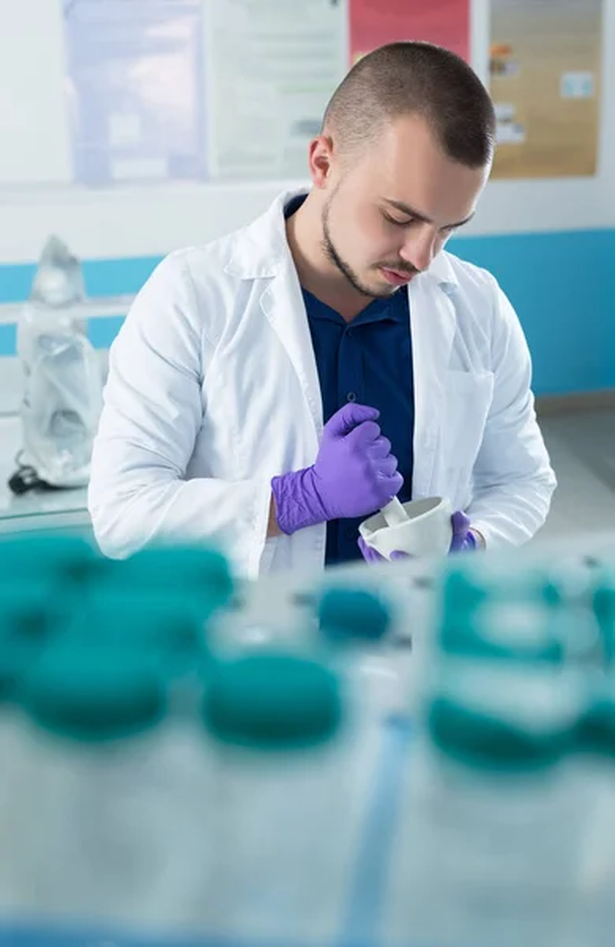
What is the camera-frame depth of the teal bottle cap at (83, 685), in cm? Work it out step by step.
Opposite edges: (17, 685), (166, 701)
True size across the view ≈ 6.1 cm
Size in pixels = sqrt((166 - 17)^2 + (701 - 685)^2) = 150 px
Focal length ≈ 1110 px
Depth = focal length * true size / size in pixels = 1110 * 6.1 / 150 = 45.1 cm
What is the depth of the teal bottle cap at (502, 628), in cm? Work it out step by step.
Opposite edges: (440, 639), (559, 640)
True size across the view ≈ 5.7 cm
Size in pixels = sqrt((559 - 440)^2 + (640 - 639)^2) = 119 px
Depth = focal length * true size / size in pixels = 1110 * 5.7 / 119 = 53.2 cm
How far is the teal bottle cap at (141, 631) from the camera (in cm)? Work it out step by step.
Opposite edges: (75, 604), (205, 653)
True size across the view ≈ 6.4 cm
Size in pixels = sqrt((205 - 75)^2 + (653 - 604)^2) = 139 px
Depth = focal length * true size / size in pixels = 1110 * 6.4 / 139 = 51.1 cm
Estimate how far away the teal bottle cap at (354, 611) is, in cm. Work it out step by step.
Opposite edges: (317, 614), (390, 614)
True size across the view ≈ 3.7 cm
Size in pixels = 390 - 317 = 73 px
Depth = focal length * true size / size in pixels = 1110 * 3.7 / 73 = 56.3 cm
